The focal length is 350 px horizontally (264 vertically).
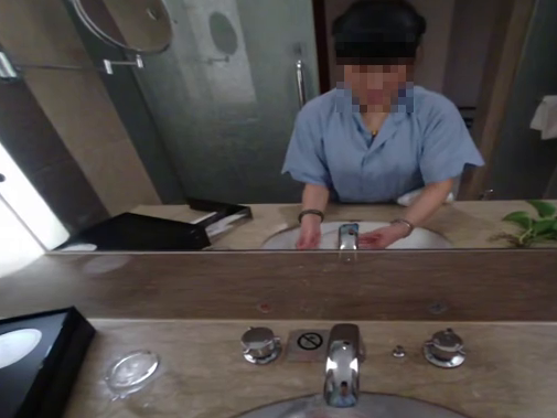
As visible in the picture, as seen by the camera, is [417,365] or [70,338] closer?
[417,365]

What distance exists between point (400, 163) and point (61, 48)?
3.006 feet

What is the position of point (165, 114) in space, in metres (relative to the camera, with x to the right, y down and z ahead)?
(-0.450, -0.515, 1.608)

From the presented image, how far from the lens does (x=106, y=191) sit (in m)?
1.098

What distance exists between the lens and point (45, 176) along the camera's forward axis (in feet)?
3.089

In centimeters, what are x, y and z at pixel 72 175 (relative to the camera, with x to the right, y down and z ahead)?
(-51.4, -10.7, 101.0)

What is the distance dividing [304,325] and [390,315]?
15.0 centimetres

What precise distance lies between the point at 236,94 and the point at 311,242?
1216mm

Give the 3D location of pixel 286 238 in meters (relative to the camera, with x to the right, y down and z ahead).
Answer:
(0.027, 0.109, 0.949)

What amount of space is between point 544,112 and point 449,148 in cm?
145.5

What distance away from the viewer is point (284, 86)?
147.1 cm

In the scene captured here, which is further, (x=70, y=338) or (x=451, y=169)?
(x=451, y=169)

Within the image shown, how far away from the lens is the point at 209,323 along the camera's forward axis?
2.093 ft

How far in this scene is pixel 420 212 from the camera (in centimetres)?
82.2

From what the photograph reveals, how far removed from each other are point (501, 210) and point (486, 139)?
1.429 meters

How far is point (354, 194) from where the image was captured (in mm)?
1010

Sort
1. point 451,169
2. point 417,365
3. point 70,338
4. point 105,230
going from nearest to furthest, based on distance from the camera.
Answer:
point 417,365
point 70,338
point 451,169
point 105,230

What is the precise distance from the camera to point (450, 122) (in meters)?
0.824

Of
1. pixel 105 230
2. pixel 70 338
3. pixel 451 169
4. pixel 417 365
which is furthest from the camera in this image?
pixel 105 230

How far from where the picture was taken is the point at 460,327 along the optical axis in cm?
52.3

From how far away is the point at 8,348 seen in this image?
0.553m

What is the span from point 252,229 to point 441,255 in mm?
614
